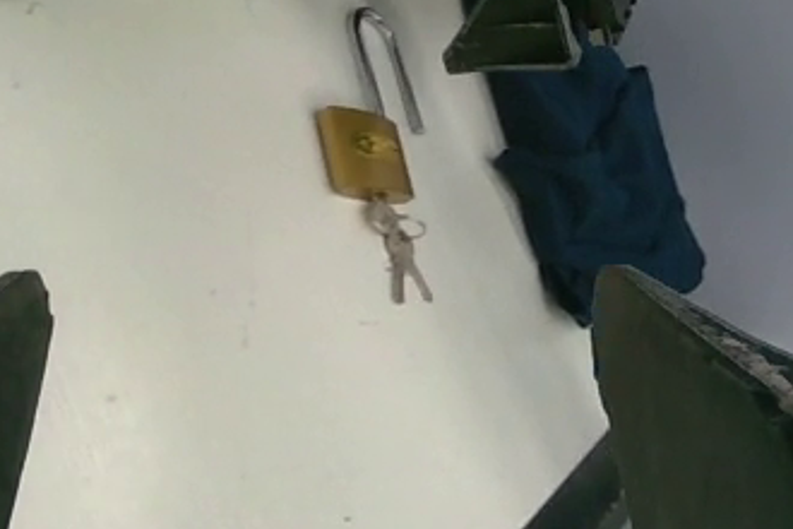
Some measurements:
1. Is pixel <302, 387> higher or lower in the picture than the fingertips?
Lower
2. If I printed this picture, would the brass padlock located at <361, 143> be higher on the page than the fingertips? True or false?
True
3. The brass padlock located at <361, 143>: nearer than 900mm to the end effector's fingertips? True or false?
True
